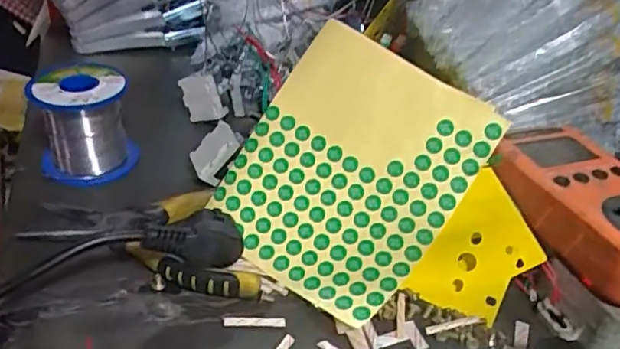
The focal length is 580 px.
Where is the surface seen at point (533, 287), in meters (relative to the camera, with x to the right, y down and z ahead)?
(0.132, 0.067, 0.345)

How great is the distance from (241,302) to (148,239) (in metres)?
0.06

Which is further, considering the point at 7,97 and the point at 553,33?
the point at 7,97

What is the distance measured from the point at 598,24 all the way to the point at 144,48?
0.43 metres

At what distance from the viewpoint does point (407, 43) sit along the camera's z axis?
0.51 meters

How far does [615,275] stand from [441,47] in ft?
0.66

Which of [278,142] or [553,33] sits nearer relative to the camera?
[278,142]

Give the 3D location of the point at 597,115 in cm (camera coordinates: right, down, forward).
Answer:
(22.4, -4.6, 45.4)

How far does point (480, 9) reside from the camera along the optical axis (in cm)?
41.2

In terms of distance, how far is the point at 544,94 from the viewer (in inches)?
17.10

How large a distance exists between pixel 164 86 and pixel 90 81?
0.547 ft

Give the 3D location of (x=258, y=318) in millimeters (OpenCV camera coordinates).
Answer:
(-28, 78, 314)

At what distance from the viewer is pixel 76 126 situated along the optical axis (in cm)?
39.6

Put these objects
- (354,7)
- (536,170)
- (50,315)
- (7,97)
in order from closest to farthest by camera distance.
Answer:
(50,315)
(536,170)
(354,7)
(7,97)

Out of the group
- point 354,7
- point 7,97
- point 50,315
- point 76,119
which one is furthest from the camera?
point 7,97

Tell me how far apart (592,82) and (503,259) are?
0.19 metres

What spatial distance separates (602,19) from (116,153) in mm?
361

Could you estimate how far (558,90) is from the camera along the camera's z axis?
0.44 m

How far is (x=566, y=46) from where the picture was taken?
41.6 centimetres

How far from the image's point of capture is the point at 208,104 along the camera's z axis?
0.48 meters

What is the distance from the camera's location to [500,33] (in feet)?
1.34

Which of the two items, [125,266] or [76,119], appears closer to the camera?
[125,266]

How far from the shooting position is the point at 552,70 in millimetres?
423
